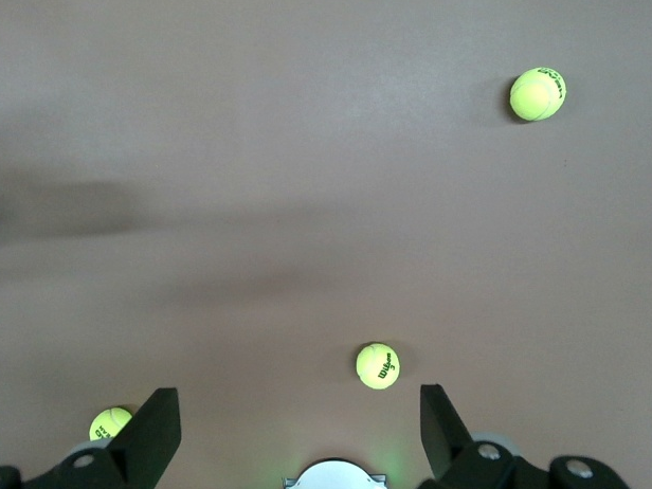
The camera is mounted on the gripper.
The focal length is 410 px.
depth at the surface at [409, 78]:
57.5 cm
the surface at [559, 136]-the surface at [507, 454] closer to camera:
the surface at [507, 454]
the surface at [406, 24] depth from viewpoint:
55.8 cm
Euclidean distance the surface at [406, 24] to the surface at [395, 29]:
1.7 cm
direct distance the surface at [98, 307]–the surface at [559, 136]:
76.8 cm
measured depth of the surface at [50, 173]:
62.6 cm
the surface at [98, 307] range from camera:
67.9 cm
